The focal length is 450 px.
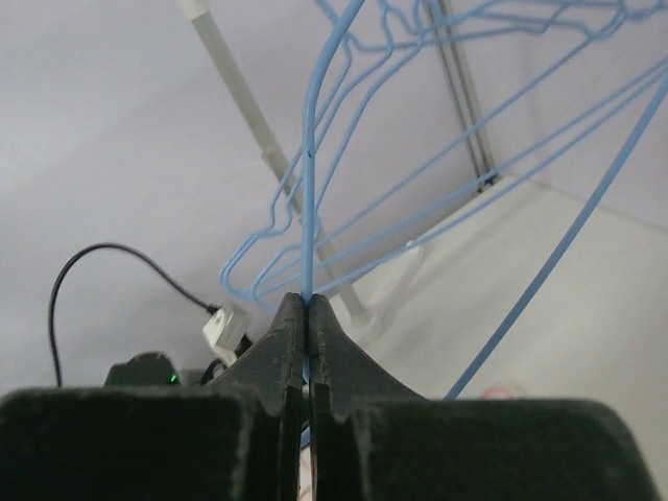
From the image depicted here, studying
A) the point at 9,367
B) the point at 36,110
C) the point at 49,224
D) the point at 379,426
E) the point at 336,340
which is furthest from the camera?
the point at 9,367

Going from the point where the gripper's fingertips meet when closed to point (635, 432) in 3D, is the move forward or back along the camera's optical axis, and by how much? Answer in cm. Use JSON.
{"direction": "forward", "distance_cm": 32.7}

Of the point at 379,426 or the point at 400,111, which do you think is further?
the point at 400,111

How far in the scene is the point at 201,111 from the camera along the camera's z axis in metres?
0.684

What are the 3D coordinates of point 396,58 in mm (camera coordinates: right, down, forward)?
(106, -330, 778)

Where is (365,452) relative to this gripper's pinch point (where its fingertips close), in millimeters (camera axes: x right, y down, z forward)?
(11, -2, -116)

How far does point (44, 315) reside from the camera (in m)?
0.717

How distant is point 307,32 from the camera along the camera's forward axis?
69.8 centimetres

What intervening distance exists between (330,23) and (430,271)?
0.435 metres

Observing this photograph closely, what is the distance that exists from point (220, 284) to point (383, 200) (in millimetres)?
350

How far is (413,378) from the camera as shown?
63.8cm

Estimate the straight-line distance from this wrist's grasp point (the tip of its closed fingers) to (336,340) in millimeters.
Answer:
49

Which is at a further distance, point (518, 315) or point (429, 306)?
point (429, 306)

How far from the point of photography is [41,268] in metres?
0.686

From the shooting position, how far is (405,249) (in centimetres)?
80.4

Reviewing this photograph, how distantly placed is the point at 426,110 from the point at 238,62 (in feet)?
1.172

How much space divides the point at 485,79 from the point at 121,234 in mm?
666

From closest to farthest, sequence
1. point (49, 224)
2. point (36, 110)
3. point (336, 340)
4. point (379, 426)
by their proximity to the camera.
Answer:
point (379, 426) → point (336, 340) → point (36, 110) → point (49, 224)

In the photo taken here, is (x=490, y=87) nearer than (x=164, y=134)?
No

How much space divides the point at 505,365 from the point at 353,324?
23.3 centimetres

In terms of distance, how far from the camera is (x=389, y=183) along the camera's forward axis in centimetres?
87.6

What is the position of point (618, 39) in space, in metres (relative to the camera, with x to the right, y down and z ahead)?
(0.331, -0.246, 0.535)

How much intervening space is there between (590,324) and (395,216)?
41.8cm

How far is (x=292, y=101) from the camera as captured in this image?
28.95 inches

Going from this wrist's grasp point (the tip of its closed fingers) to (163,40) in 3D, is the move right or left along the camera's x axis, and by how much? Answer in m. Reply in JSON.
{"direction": "left", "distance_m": 0.234}

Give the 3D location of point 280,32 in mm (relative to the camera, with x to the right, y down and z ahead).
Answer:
(-83, -333, 682)

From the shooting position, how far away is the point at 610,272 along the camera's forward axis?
2.070 ft
